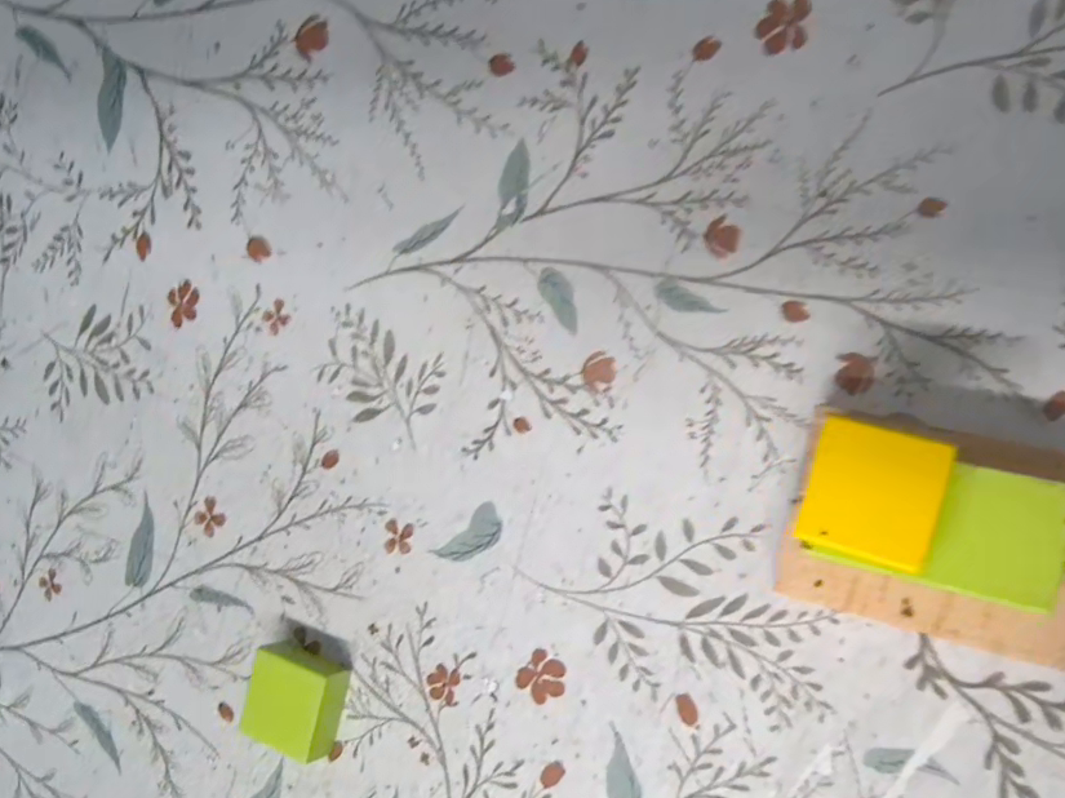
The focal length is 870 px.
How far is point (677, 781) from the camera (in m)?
0.266
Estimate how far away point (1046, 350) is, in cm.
23.3
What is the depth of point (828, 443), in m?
0.210
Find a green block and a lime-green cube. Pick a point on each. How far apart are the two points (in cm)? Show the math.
Green block: at (1003, 537), depth ≈ 20.8 cm
Lime-green cube: at (297, 682), depth ≈ 29.9 cm
Difference in the image plane ≈ 20.3 cm
Depth difference = 29.9 − 20.8 = 9.1 cm
Distance = √(difference in the image plane² + depth difference²) = √(20.3² + 9.1²) = 22.2 cm
